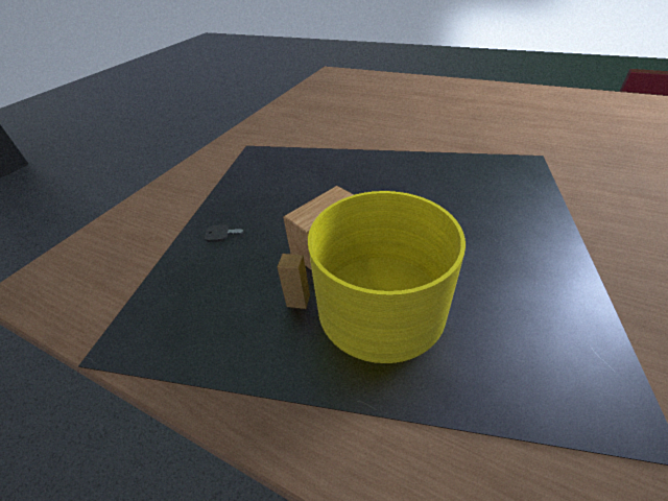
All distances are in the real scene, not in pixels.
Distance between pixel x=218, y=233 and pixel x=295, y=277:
6.7 in
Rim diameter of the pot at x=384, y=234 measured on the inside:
4.7 in
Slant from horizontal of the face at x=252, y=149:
2 degrees
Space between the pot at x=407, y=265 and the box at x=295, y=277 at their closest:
0.4 in
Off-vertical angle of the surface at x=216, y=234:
88 degrees
